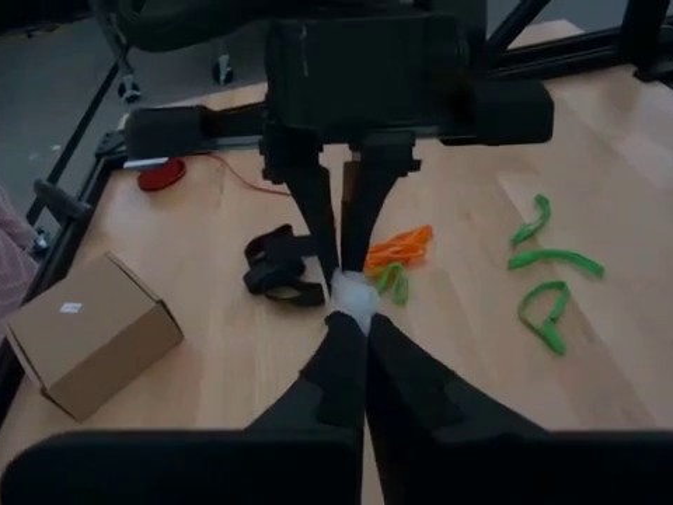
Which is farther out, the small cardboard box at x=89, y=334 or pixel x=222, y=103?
pixel x=222, y=103
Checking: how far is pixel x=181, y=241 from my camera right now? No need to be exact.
49 centimetres
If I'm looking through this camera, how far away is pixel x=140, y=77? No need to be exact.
284 centimetres
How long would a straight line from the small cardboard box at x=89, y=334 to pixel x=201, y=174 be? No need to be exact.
29 centimetres
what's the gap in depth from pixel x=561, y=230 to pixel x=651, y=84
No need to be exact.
15 centimetres
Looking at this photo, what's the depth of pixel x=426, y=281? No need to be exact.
40 centimetres
